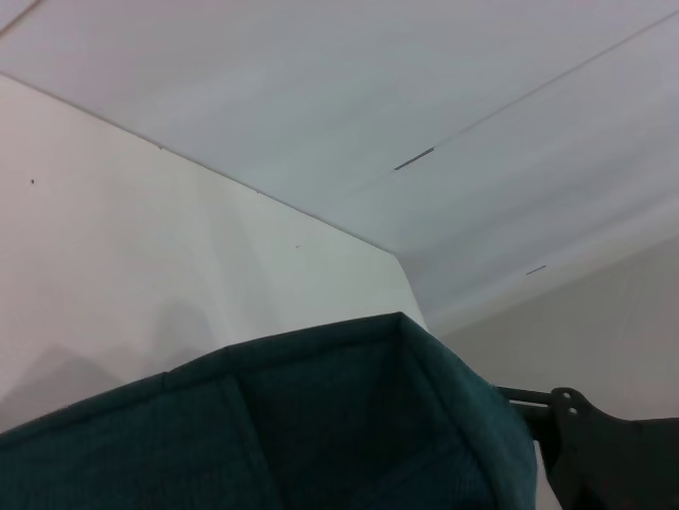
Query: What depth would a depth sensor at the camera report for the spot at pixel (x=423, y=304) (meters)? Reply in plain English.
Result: The spot at pixel (x=423, y=304) lies at roughly 1.252 m from the camera.
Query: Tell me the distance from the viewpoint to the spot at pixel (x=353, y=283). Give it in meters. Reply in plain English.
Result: The depth of the spot at pixel (x=353, y=283) is 0.714 m.
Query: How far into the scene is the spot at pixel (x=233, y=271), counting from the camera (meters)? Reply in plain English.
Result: In camera coordinates, the spot at pixel (x=233, y=271) has a depth of 0.496 m.
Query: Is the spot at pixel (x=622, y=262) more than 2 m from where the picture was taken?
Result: No.
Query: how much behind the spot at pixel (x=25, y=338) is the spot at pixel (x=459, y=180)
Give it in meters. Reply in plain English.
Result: The depth offset of the spot at pixel (x=459, y=180) relative to the spot at pixel (x=25, y=338) is 0.421 m.
